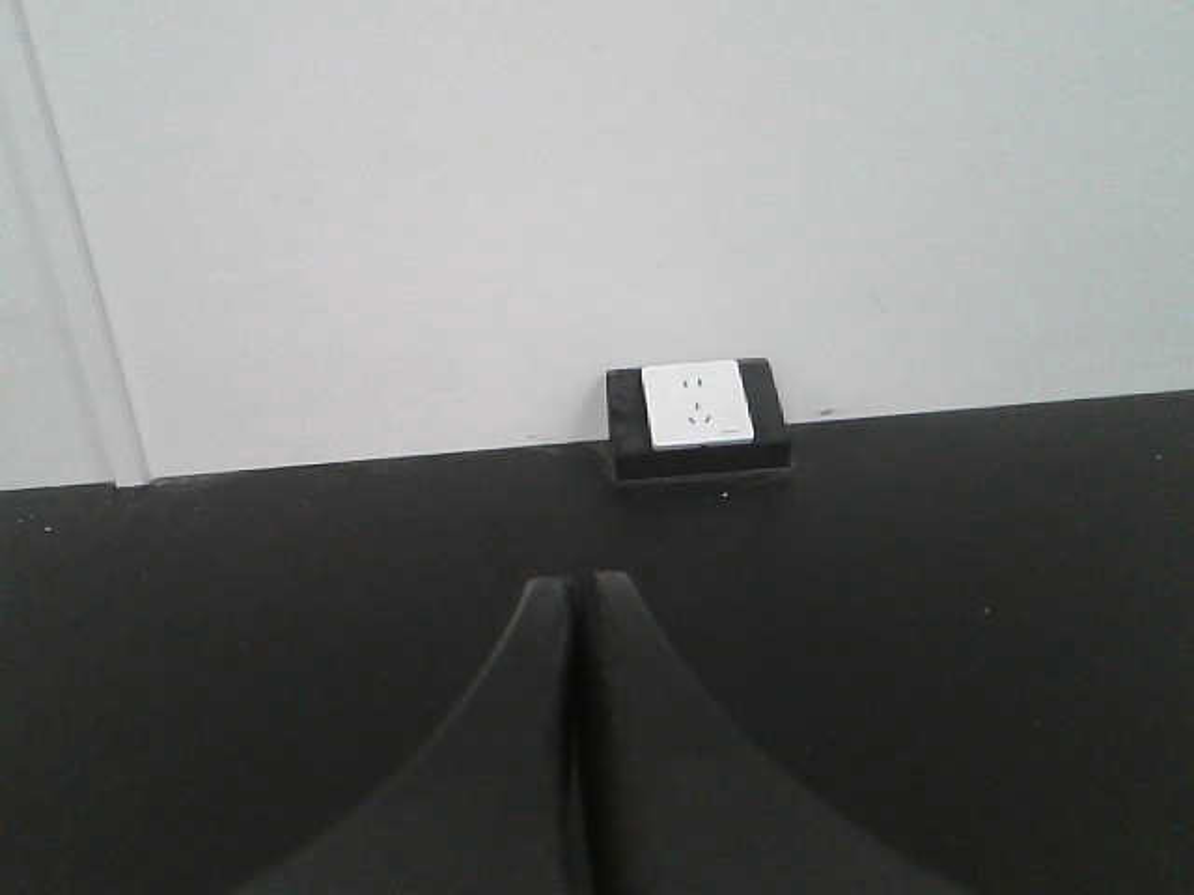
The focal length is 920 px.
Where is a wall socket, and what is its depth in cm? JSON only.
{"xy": [698, 409], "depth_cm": 78.1}
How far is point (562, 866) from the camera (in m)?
0.059
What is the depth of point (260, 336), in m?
0.795
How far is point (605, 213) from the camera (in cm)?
76.9
